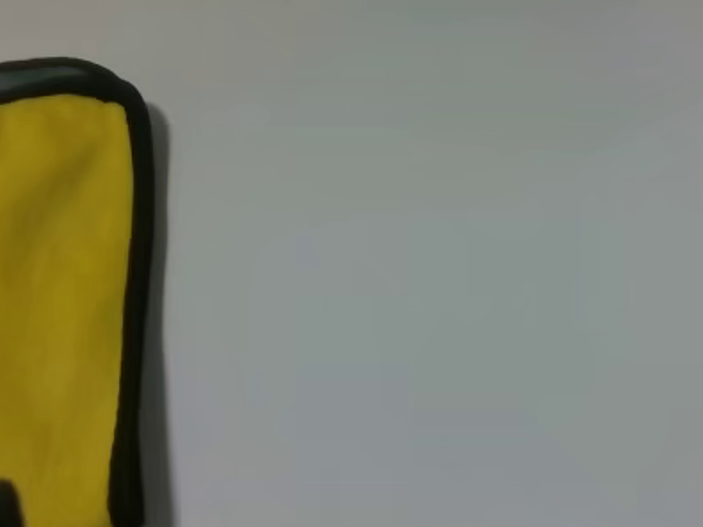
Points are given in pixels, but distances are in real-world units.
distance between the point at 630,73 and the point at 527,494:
238 millimeters
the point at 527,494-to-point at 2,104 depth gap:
147 millimeters
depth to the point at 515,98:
523 millimeters
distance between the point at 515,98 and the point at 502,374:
163 millimeters
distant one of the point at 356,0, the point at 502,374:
The point at 356,0
